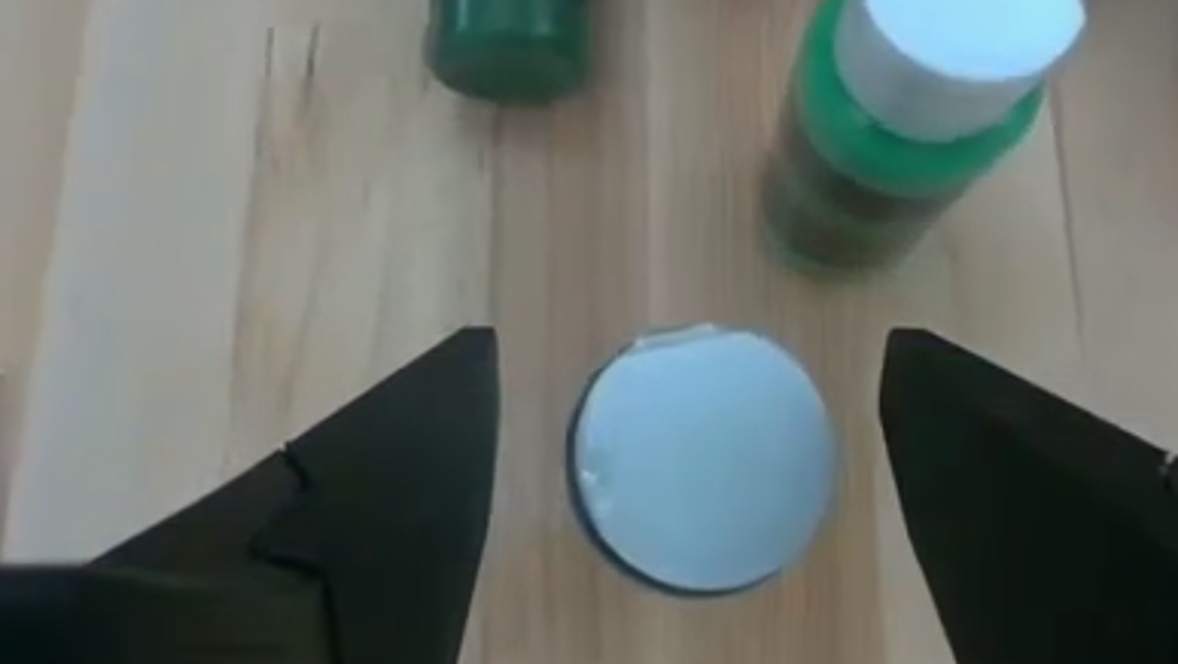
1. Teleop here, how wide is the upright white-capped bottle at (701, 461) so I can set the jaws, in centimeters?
I'd estimate 2.8 centimeters.
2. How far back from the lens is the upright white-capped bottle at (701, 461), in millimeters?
Close to 101 millimeters.
